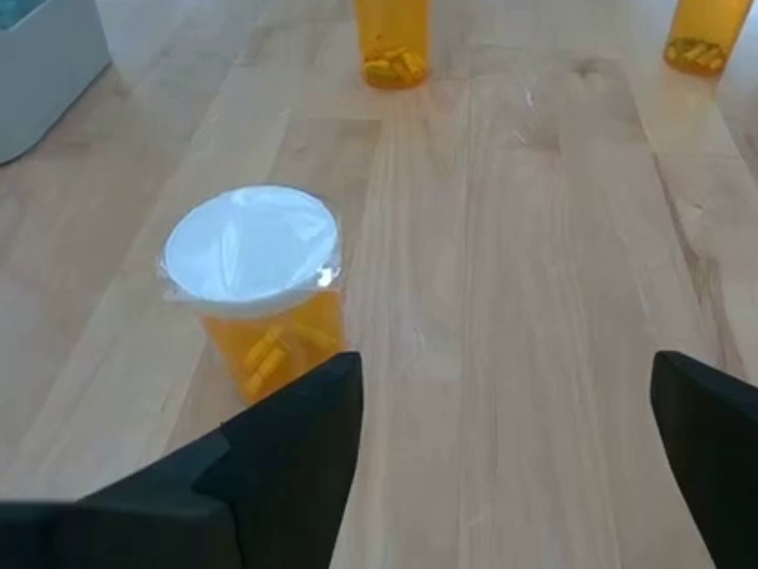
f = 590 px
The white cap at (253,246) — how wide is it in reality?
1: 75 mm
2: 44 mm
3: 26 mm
2
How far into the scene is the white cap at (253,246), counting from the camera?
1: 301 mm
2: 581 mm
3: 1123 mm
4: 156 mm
4
